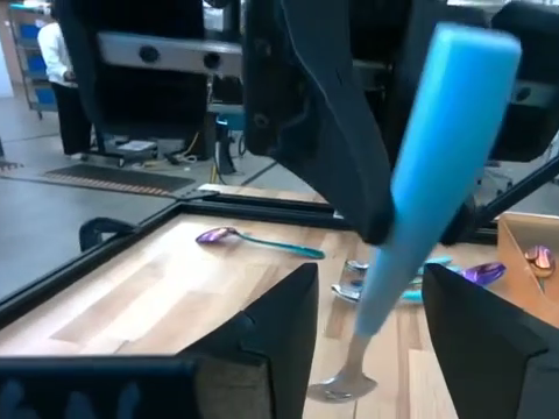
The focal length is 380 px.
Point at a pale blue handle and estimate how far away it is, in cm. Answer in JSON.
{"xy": [467, 80], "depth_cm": 6.4}
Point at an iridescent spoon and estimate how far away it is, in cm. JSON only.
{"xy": [216, 233], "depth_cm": 58.7}
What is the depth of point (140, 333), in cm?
37.9
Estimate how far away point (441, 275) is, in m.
0.095
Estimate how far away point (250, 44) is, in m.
0.113
